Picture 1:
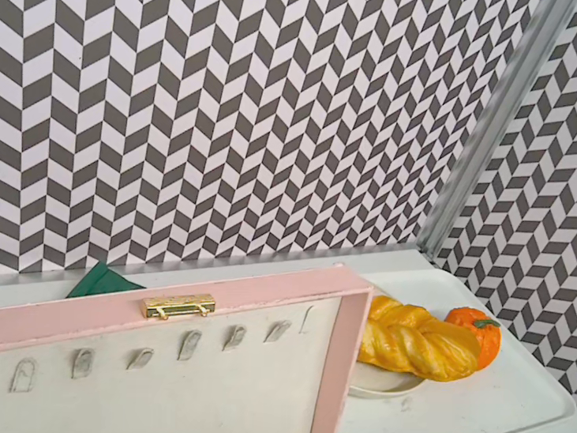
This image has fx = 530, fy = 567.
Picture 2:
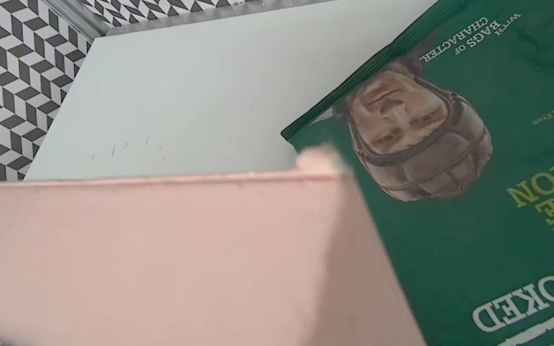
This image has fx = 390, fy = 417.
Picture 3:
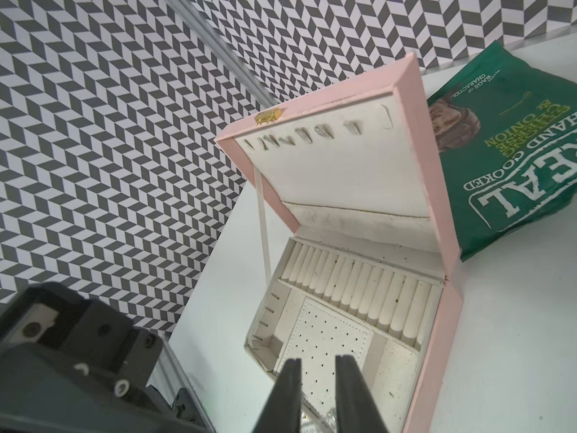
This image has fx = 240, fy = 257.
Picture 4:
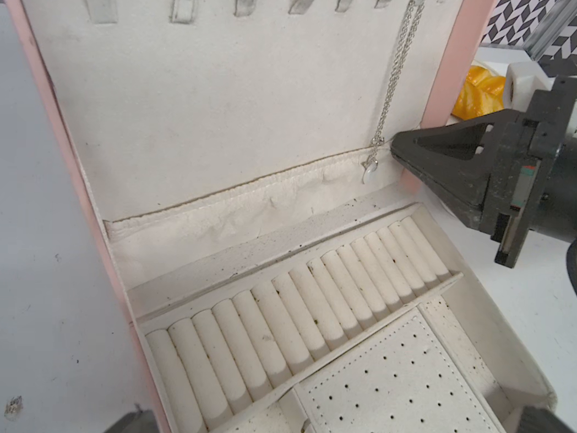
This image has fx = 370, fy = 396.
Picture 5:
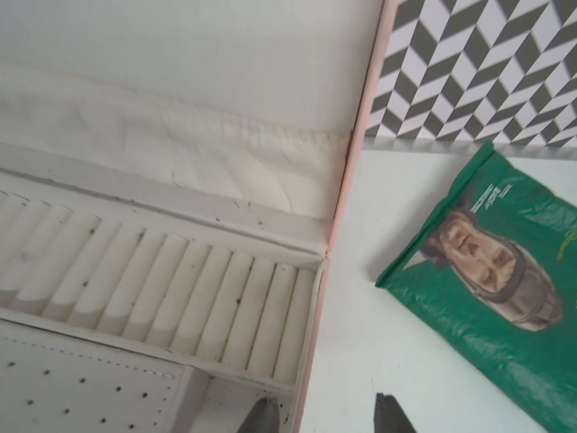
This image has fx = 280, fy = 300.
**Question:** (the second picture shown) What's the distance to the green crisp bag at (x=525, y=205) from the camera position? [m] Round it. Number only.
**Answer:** 0.24

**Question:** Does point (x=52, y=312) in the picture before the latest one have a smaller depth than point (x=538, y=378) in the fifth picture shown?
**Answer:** no

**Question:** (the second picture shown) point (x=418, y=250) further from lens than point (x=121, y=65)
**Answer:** no

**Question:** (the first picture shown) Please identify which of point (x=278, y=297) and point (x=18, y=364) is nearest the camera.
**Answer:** point (x=18, y=364)

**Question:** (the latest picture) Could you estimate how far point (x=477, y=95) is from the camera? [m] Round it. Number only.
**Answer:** 0.27

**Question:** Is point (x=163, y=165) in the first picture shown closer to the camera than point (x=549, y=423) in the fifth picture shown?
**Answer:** no

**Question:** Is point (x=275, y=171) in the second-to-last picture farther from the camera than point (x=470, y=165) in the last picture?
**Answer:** no

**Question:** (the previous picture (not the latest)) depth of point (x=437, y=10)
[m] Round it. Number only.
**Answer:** 0.21

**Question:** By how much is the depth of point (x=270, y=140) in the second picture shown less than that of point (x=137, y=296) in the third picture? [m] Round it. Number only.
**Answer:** 0.28

